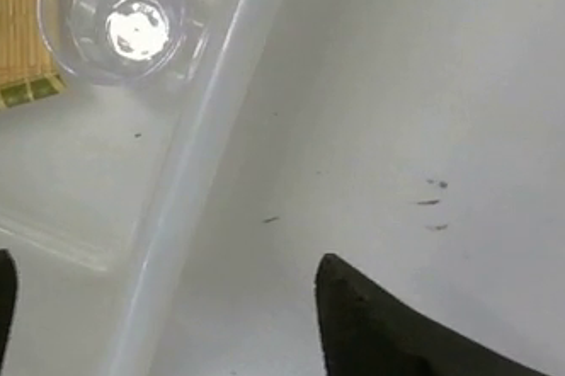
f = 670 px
The lateral offset of the plastic bin at pixel column 85, row 181 from the gripper fingertips is 52 millimeters to the left.
From the lens, the plastic bin at pixel column 85, row 181 is about 363 millimeters away.
